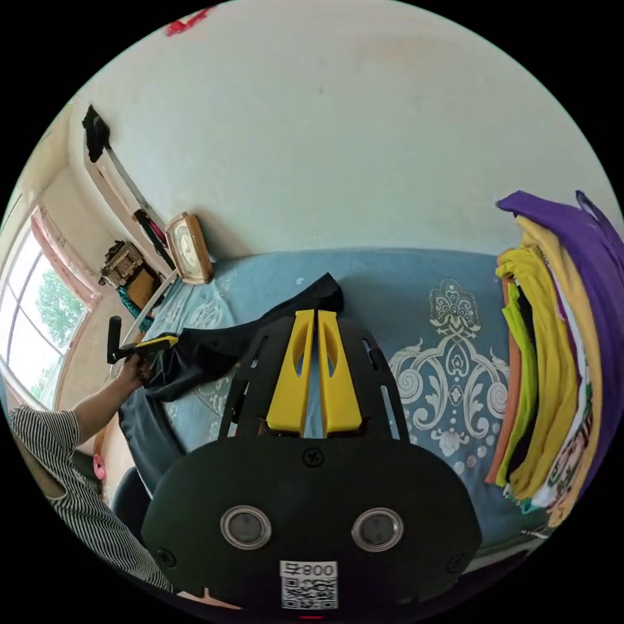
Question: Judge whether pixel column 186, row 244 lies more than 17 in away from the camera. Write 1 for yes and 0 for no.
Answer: 1

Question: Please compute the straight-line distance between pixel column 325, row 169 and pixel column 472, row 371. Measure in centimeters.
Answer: About 59.6 cm.

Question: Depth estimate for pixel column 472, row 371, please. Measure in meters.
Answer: About 0.259 m.

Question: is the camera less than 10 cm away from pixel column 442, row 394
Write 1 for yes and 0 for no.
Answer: 0

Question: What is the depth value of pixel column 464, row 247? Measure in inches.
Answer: About 16.1 in.

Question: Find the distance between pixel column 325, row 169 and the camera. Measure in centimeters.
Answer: About 40.8 cm.

